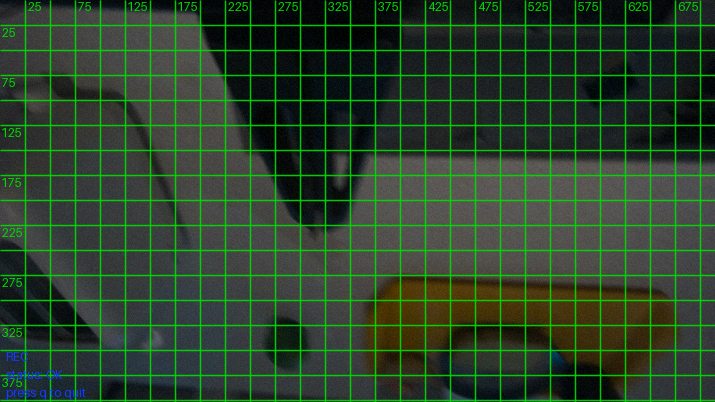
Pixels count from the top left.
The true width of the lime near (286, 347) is 7.3 cm.
